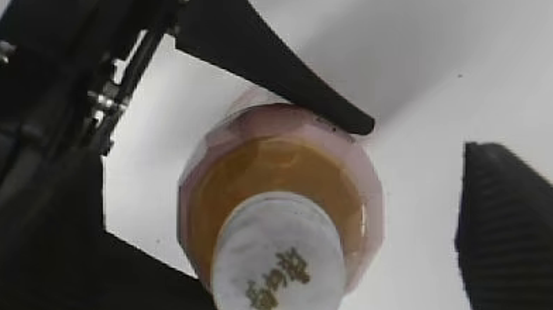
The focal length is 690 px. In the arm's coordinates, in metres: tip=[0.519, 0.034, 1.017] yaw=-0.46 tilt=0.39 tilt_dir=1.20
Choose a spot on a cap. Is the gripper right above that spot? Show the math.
Cap: at (275, 274)
Spot straight below the gripper: (292, 132)
Error right in the picture ≈ -0.003 m
Error up in the picture ≈ -0.023 m
Picture right, in the arm's axes = (cos(yaw), sin(yaw)) = (cos(-0.46), sin(-0.46)) = (0.896, -0.444)
Picture up, in the arm's axes = (-sin(yaw), cos(yaw)) = (0.444, 0.896)
Move = error right · picture right + error up · picture up = -0.003 · (0.896, -0.444) + (-0.023) · (0.444, 0.896) = (-0.013, -0.019) m
Goal = tip + move = (0.519, 0.034) + (-0.013, -0.019) = (0.506, 0.015) m
Distance to move = √((-0.013)² + (-0.019)²) = 0.023 m
Lined up (within 0.02 m)? 0.023 ≥ 0.02, so no
